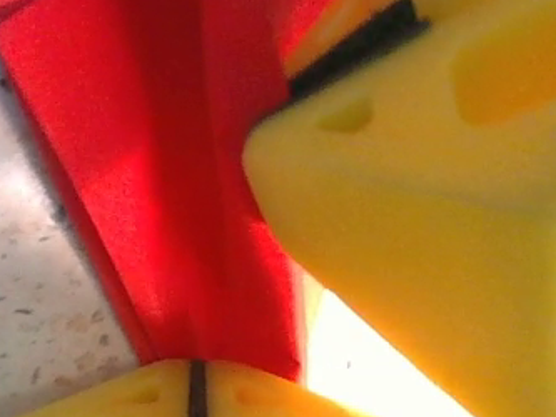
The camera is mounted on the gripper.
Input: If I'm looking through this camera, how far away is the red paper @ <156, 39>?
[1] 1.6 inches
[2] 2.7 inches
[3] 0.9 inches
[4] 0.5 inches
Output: [2] 2.7 inches
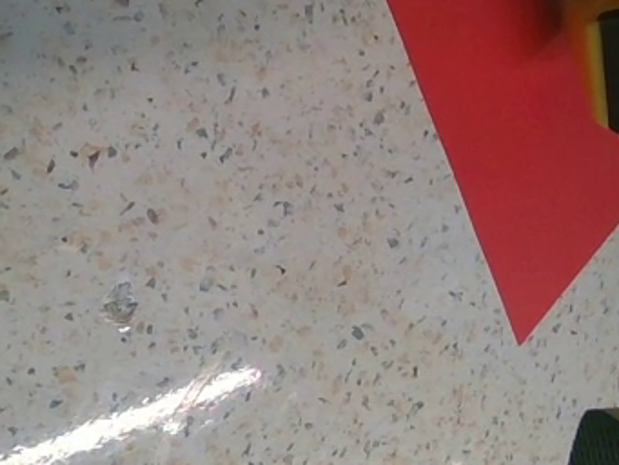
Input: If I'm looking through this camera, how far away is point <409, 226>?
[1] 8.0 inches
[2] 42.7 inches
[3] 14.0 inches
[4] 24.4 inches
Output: [1] 8.0 inches
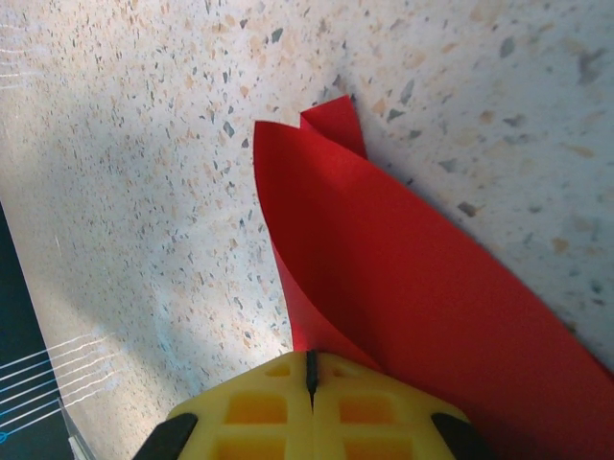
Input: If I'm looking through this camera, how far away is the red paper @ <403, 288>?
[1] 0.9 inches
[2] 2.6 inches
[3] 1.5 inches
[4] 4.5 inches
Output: [2] 2.6 inches
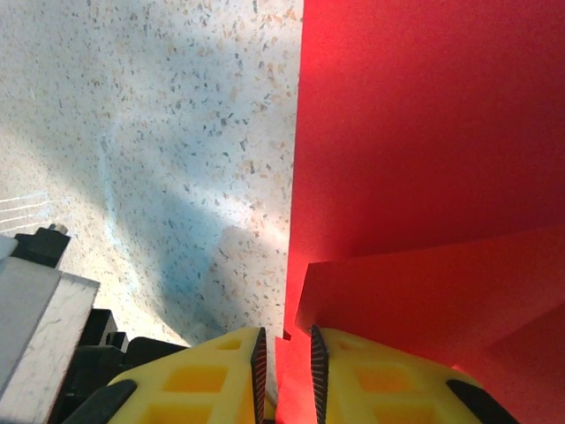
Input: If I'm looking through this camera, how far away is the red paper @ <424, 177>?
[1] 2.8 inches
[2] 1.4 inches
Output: [1] 2.8 inches
